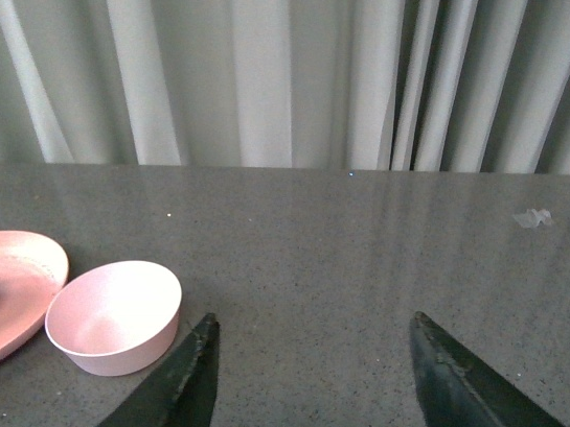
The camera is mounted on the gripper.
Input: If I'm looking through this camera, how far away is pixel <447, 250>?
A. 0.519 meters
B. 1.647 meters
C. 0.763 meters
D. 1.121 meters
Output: A. 0.519 meters
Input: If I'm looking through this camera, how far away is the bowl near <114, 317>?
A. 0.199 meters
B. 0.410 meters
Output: B. 0.410 meters
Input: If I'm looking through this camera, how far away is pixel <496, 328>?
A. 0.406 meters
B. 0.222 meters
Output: A. 0.406 meters
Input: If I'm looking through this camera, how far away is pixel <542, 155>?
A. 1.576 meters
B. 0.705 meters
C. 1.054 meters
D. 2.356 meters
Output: B. 0.705 meters
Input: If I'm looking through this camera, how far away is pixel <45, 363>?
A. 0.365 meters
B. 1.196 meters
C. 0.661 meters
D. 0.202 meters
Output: A. 0.365 meters
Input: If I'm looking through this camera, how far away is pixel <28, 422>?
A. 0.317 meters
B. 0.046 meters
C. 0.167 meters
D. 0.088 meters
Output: A. 0.317 meters
